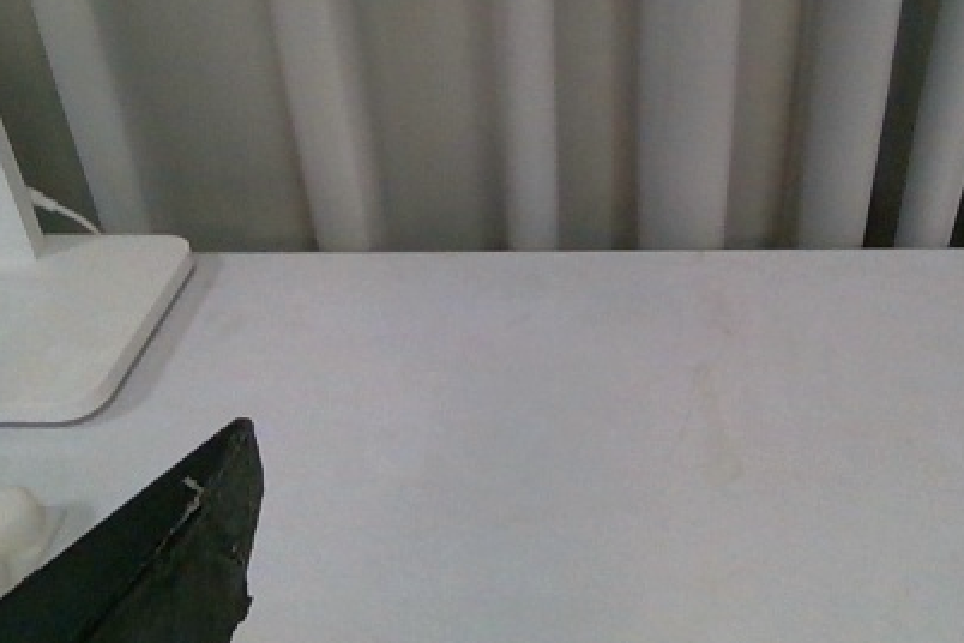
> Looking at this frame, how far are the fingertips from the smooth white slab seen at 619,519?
About 32.5 centimeters
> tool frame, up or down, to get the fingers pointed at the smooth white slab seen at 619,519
Down
